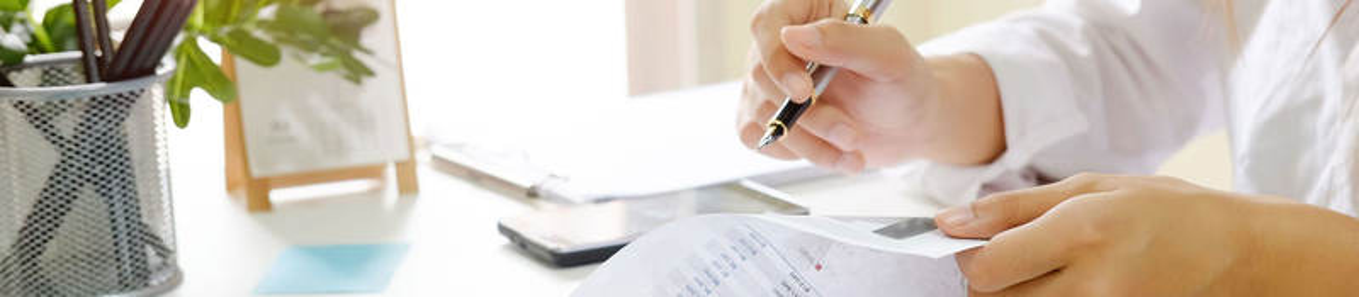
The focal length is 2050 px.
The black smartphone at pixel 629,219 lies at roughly 93 centimetres from the camera.
